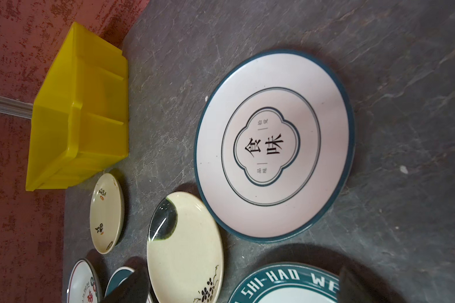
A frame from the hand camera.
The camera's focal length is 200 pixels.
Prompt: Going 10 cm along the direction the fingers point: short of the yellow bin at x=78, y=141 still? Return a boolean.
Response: true

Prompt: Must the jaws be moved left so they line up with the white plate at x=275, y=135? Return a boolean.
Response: false

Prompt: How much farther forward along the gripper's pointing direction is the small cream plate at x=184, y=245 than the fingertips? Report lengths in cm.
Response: 13.6 cm

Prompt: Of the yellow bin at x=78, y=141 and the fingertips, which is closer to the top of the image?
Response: the yellow bin at x=78, y=141

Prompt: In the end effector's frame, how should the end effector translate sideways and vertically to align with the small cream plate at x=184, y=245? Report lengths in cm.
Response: 7.5 cm left, 12.2 cm down

